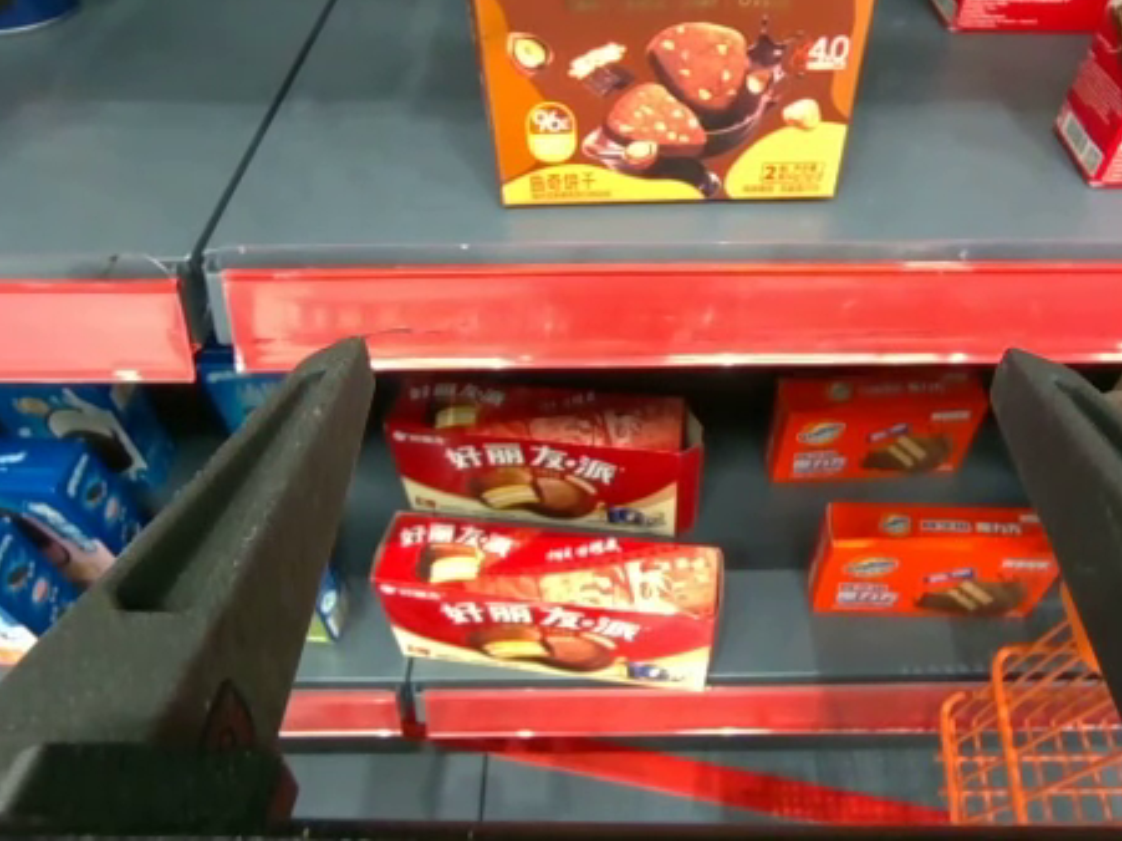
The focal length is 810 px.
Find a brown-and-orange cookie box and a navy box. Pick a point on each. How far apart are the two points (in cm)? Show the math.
Brown-and-orange cookie box: at (538, 600), depth ≈ 50.8 cm
Navy box: at (33, 481), depth ≈ 53.9 cm
Gap across the image ≈ 35.0 cm
Depth gap = 53.9 - 50.8 = 3.1 cm
Total distance = √(gap across the image² + depth gap²) = √(35.0² + 3.1²) = 35.1 cm
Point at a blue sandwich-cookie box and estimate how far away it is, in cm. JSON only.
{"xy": [95, 414], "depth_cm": 58.7}
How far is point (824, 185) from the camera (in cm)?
31.0
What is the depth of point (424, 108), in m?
0.37
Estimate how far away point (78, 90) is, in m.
0.38
